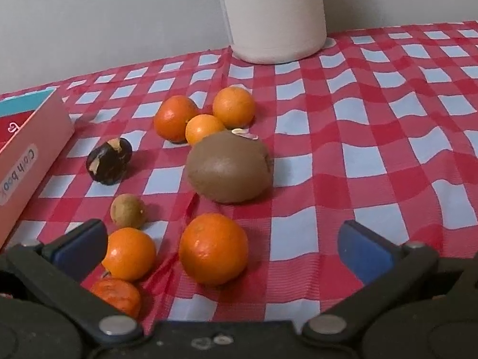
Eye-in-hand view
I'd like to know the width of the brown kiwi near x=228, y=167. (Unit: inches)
2.3 in, roughly.
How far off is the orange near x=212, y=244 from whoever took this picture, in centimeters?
Roughly 17.8 cm.
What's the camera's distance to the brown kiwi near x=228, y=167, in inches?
8.9 in or so.
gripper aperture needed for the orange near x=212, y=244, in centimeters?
It measures about 3.7 cm.
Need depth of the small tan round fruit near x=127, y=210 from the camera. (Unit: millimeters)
The depth is 227 mm.
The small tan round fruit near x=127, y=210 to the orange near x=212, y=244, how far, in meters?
I get 0.076 m.
